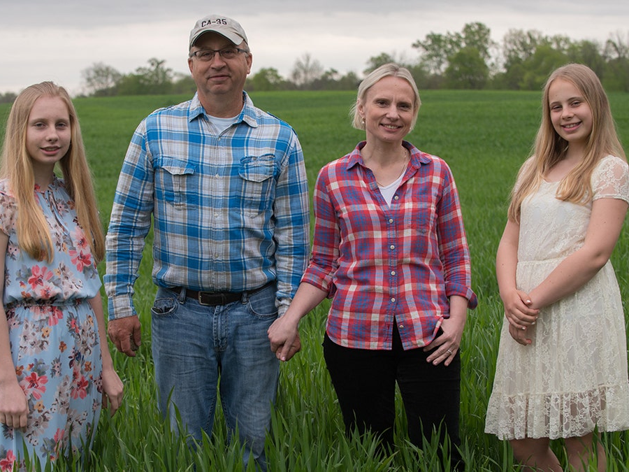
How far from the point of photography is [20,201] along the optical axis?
2.52 metres

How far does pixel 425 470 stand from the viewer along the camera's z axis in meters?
2.67

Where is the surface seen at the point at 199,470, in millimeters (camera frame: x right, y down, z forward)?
(-414, 845, 2625)

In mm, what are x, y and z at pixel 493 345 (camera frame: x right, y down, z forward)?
(963, 587, 3985)

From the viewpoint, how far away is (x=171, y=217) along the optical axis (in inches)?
112

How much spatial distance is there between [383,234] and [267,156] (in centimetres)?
54

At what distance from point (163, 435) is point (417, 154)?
1.43 m

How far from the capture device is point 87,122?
122 feet

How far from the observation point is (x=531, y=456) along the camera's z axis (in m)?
2.89

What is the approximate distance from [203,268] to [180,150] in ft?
1.51

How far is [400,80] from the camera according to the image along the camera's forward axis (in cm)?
276

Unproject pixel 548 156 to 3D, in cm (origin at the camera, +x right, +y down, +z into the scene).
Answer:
(96, -32, 305)

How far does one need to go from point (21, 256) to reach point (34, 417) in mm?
556

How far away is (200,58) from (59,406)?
1371 mm

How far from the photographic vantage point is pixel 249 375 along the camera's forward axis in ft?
9.43

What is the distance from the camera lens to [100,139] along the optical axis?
27.8 metres

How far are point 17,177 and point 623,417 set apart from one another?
237cm

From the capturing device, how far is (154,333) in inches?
115
